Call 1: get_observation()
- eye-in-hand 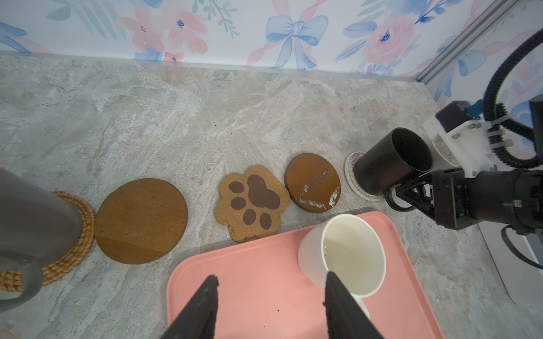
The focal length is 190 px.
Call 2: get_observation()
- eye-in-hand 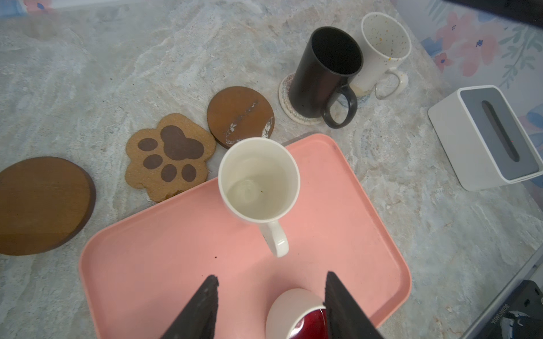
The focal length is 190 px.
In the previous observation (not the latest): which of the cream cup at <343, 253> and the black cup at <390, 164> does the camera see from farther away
black cup

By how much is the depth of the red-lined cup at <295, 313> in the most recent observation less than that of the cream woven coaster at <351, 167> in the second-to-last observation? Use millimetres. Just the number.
199

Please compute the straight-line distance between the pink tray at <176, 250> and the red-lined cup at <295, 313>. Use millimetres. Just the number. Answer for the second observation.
156

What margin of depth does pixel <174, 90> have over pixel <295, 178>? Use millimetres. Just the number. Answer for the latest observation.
107

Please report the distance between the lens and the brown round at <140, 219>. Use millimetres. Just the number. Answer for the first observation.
251

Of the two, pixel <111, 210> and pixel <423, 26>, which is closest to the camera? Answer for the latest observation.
pixel <111, 210>

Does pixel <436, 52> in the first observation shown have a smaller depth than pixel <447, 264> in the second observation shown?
No

